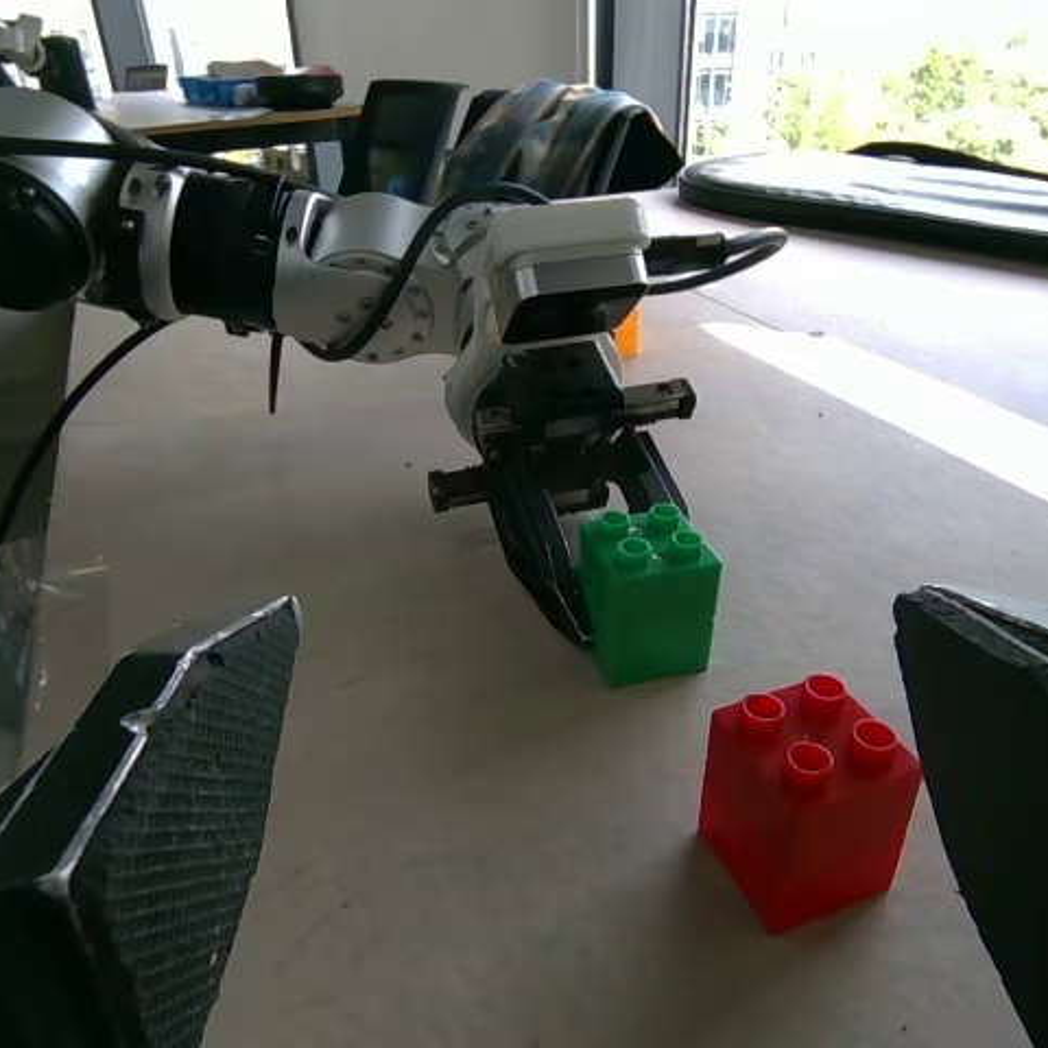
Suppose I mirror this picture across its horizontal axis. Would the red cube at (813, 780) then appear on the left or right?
Right
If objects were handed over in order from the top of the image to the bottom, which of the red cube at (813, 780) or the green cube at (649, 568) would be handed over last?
The red cube
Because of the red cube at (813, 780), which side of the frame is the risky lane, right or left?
Right
